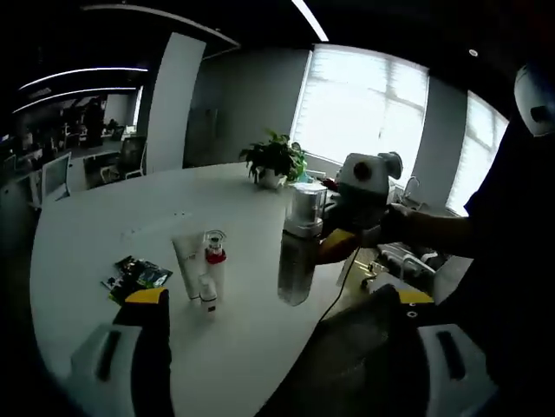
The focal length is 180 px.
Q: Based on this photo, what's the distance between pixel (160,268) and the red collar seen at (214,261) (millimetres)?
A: ~212 mm
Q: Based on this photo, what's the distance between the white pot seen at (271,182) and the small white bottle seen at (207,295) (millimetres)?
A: ~906 mm
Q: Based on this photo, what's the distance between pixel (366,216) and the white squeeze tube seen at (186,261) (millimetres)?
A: ~282 mm
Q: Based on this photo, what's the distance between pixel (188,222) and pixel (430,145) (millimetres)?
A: ~2611 mm
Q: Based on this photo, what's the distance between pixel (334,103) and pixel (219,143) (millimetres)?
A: ~2106 mm
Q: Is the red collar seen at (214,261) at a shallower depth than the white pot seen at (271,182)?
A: Yes
